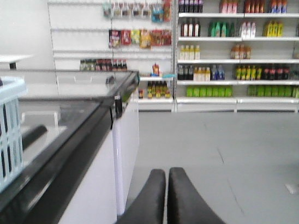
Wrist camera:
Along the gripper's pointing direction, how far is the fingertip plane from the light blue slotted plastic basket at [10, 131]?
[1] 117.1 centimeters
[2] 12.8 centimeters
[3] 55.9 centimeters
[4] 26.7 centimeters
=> 4
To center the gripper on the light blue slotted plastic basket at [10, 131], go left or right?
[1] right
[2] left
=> 2
